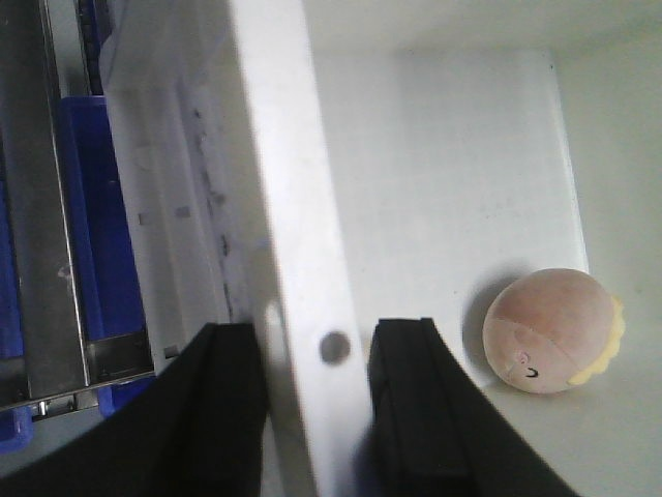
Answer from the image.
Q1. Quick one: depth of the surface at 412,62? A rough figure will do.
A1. 37cm

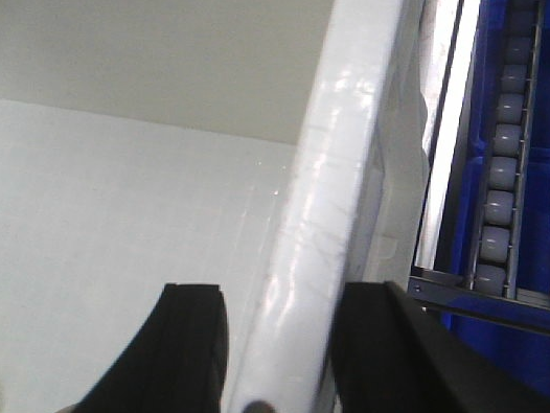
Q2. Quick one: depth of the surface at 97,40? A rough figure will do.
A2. 30cm

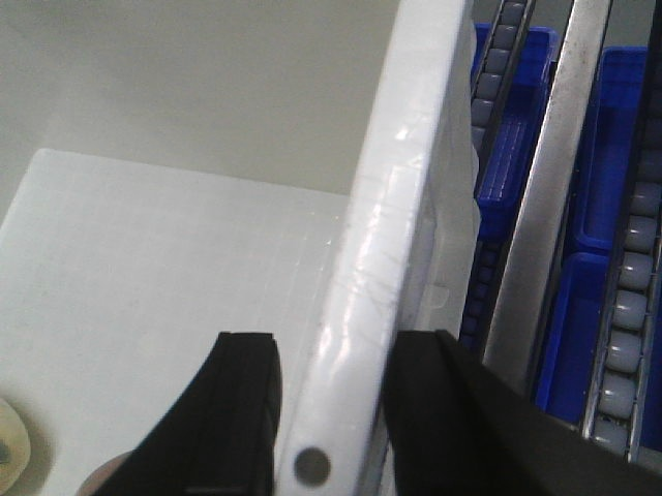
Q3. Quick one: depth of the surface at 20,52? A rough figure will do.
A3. 31cm

